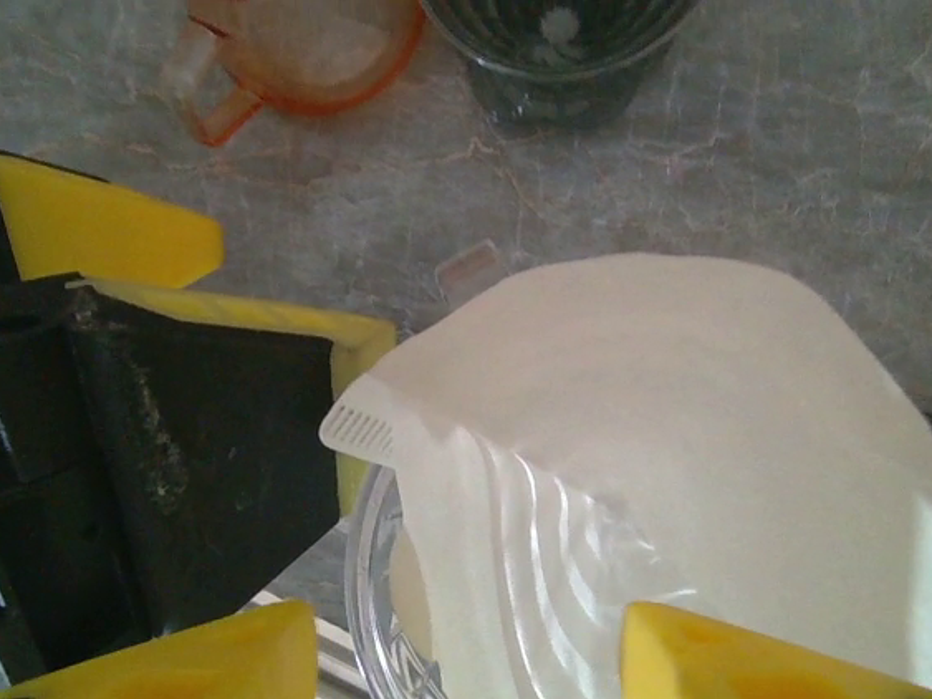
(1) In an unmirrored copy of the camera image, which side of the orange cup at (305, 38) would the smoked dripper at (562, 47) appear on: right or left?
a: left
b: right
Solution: b: right
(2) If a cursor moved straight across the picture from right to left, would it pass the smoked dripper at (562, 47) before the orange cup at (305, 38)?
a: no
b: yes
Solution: b: yes
